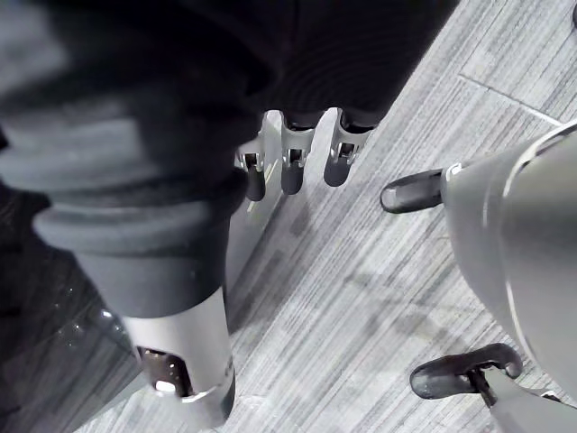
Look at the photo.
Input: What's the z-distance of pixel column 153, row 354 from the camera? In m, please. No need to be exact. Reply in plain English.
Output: The camera is separated from pixel column 153, row 354 by 0.07 m.
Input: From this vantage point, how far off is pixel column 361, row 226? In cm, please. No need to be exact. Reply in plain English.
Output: Pixel column 361, row 226 sits 58 cm from the camera.
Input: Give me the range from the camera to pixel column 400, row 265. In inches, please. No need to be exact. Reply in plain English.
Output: Pixel column 400, row 265 sits 22 in from the camera.
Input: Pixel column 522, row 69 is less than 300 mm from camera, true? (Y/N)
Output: N
